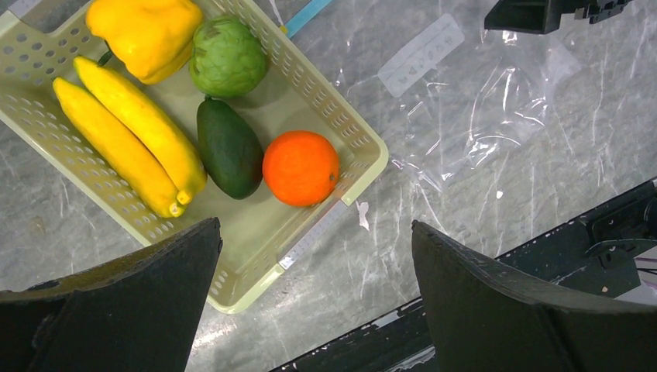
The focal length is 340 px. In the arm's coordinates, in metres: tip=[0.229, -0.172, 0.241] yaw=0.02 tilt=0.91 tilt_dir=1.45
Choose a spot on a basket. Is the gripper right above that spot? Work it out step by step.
Basket: pixel (270, 230)
Where the gripper would land: (287, 206)
Gap right in the image ≈ -0.017 m
Gap up in the image ≈ -0.030 m
Image right, in the arm's axes = (cos(yaw), sin(yaw)) = (cos(0.02), sin(0.02)) = (1.000, 0.020)
Image up, in the arm's axes = (-sin(yaw), cos(yaw)) = (-0.020, 1.000)
Move = gap right × image right + gap up × image up = -0.017 × (1.000, 0.020) + (-0.030) × (-0.020, 1.000) = (-0.016, -0.030) m
New position = tip + move = (0.229, -0.172) + (-0.016, -0.030) = (0.213, -0.202) m
Length of the move = √((-0.016)² + (-0.030)²) = 0.034 m
Lined up (within 0.02 m)? 0.034 ≥ 0.02, so no
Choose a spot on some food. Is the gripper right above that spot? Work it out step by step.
Food: pixel (228, 58)
Where the gripper would land: (287, 206)
Gap right in the image ≈ -0.055 m
Gap up in the image ≈ 0.130 m
Image right, in the arm's axes = (cos(yaw), sin(yaw)) = (cos(0.02), sin(0.02)) = (1.000, 0.020)
Image up, in the arm's axes = (-sin(yaw), cos(yaw)) = (-0.020, 1.000)
Move = gap right × image right + gap up × image up = -0.055 × (1.000, 0.020) + 0.130 × (-0.020, 1.000) = (-0.058, 0.129) m
New position = tip + move = (0.229, -0.172) + (-0.058, 0.129) = (0.171, -0.043) m
Length of the move = √((-0.058)² + 0.129²) = 0.141 m
Lined up (within 0.02 m)? 0.141 ≥ 0.02, so no
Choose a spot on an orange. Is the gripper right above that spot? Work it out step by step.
Orange: pixel (302, 160)
Where the gripper would land: (287, 206)
Gap right in the image ≈ 0.011 m
Gap up in the image ≈ 0.043 m
Image right, in the arm's axes = (cos(yaw), sin(yaw)) = (cos(0.02), sin(0.02)) = (1.000, 0.020)
Image up, in the arm's axes = (-sin(yaw), cos(yaw)) = (-0.020, 1.000)
Move = gap right × image right + gap up × image up = 0.011 × (1.000, 0.020) + 0.043 × (-0.020, 1.000) = (0.010, 0.043) m
New position = tip + move = (0.229, -0.172) + (0.010, 0.043) = (0.239, -0.129) m
Length of the move = √(0.010² + 0.043²) = 0.044 m
Lined up (within 0.02 m)? 0.044 ≥ 0.02, so no
